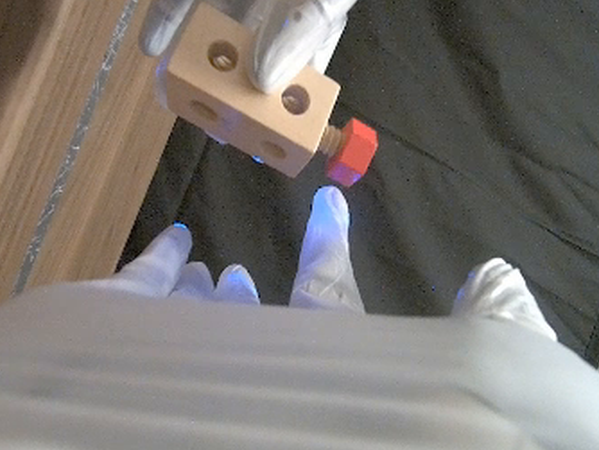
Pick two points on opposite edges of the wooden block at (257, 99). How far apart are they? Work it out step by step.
Real span: about 6.3 cm
Edge pixels: (174, 49), (320, 137)
Span in the image = sqrt((320 - 174)^2 + (137 - 49)^2) = 170 px
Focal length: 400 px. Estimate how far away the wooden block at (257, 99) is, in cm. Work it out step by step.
Distance = focal length * real span / span in the image = 400 * 6.3 / 170 = 14.8 cm
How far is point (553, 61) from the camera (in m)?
0.690
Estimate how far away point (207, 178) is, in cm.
60.2
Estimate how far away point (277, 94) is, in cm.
15.7
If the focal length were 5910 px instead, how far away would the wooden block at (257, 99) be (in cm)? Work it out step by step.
Distance = focal length * real span / span in the image = 5910 * 6.3 / 170 = 219.0 cm
